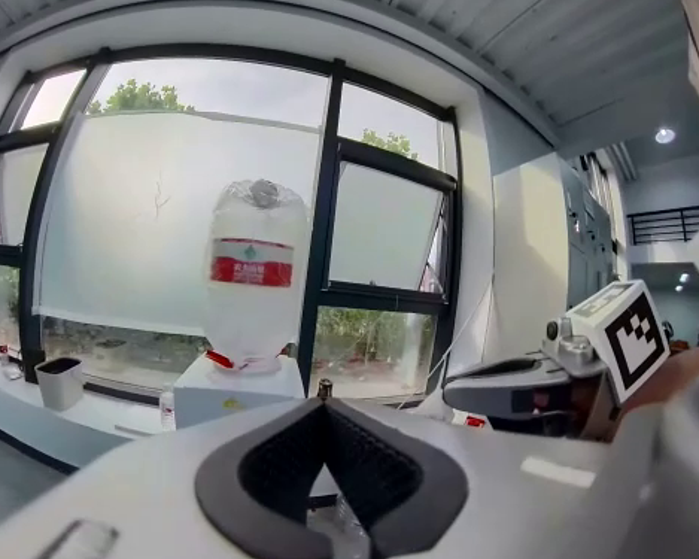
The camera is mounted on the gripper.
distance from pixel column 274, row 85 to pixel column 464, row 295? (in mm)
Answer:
1773 mm
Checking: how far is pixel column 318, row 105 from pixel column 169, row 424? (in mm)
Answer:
1898 mm
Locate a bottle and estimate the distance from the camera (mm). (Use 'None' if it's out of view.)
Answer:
column 252, row 269, 459 mm
